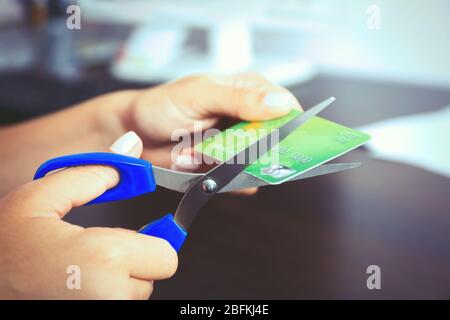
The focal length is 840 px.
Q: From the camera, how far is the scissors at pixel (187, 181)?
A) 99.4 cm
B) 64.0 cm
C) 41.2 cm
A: C) 41.2 cm
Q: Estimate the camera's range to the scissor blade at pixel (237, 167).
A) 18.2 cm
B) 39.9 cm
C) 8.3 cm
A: B) 39.9 cm
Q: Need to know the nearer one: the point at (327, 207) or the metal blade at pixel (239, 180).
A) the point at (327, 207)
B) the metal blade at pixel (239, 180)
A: B) the metal blade at pixel (239, 180)
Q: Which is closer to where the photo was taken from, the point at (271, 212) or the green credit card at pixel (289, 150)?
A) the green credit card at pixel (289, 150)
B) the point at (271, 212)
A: A) the green credit card at pixel (289, 150)
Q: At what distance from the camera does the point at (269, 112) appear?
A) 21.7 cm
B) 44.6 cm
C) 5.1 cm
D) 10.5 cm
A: B) 44.6 cm
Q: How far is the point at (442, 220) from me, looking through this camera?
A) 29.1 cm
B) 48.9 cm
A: B) 48.9 cm
